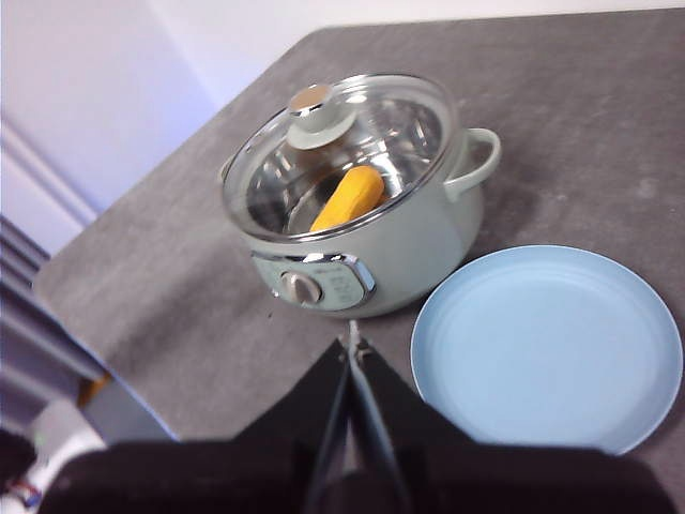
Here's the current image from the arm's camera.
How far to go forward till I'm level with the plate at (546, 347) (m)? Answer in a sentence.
Along the gripper's pointing direction, the plate lies ahead of the fingertips by 0.229 m.
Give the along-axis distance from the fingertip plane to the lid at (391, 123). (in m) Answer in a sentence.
The along-axis distance from the fingertips to the lid at (391, 123) works out to 0.426 m.
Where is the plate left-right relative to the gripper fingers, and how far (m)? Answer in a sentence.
To be in line with the plate, the fingertips should slide 0.161 m right.
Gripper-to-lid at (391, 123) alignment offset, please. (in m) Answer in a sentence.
You point straight at the lid at (391, 123) after moving 0.045 m right and 0.016 m up.
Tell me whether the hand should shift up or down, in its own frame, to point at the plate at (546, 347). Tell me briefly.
Shift down.
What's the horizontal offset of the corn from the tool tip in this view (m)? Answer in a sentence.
Laterally, the corn lies away from the gripper tips by 0.008 m right.
